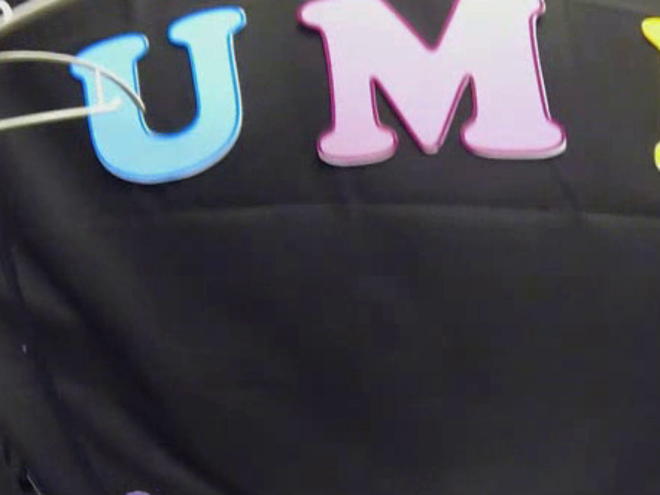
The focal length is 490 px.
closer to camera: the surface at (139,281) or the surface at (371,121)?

The surface at (371,121)

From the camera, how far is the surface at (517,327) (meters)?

0.687 m

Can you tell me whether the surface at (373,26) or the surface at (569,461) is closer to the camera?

The surface at (373,26)

